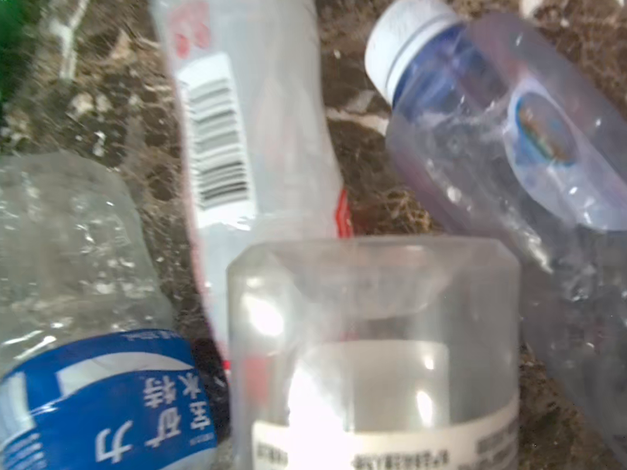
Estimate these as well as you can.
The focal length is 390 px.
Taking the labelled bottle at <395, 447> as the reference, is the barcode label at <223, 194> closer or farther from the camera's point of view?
farther

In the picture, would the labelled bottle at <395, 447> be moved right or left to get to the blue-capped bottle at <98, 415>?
left

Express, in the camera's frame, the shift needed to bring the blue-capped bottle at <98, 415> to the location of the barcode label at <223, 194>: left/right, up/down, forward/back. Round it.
4 centimetres right, 6 centimetres up and 1 centimetre back

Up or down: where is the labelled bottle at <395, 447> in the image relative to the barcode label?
down

